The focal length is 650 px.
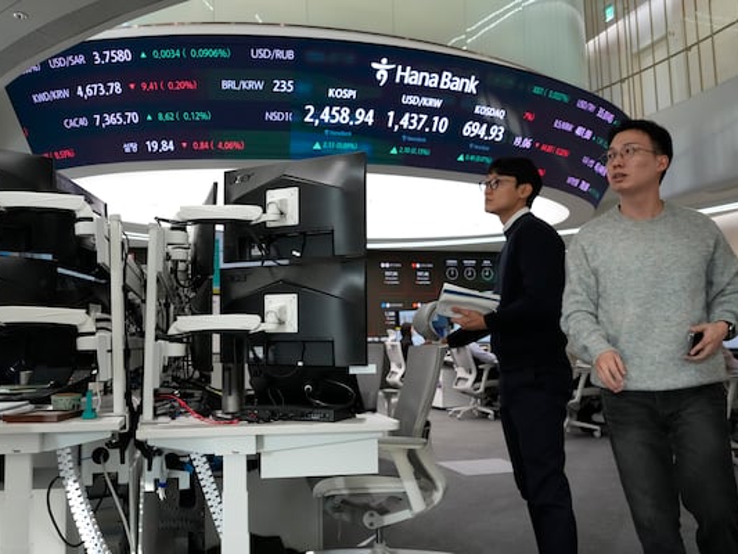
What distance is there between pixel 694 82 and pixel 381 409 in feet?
18.7

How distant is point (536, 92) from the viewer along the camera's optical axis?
5.69m

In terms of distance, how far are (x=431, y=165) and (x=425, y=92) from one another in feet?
1.98

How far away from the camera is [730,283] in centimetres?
157

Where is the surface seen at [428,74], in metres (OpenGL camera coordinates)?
(0.47, 1.59, -5.10)

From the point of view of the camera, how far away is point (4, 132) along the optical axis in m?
5.41

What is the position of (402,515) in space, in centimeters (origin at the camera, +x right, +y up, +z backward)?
(12, -85, -232)

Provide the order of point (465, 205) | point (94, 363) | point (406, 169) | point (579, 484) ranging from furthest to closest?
point (465, 205), point (406, 169), point (579, 484), point (94, 363)

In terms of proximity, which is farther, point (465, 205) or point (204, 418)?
point (465, 205)

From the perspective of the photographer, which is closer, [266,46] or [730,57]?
[266,46]

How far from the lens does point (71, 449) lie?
1.80 metres

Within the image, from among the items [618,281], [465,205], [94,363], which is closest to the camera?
[618,281]

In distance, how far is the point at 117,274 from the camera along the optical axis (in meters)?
1.79

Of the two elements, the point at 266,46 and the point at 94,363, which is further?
the point at 266,46

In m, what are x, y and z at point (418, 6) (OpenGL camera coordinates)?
(0.41, 2.22, -5.35)

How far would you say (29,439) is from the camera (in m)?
1.63

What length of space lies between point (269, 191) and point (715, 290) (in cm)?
120

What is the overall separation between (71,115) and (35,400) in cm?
318

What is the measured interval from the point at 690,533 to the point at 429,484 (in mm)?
1535

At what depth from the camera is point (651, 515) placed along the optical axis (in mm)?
1513

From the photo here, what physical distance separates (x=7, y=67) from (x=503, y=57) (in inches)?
154

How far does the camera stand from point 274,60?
4736 mm

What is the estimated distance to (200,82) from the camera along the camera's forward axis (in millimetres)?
4691
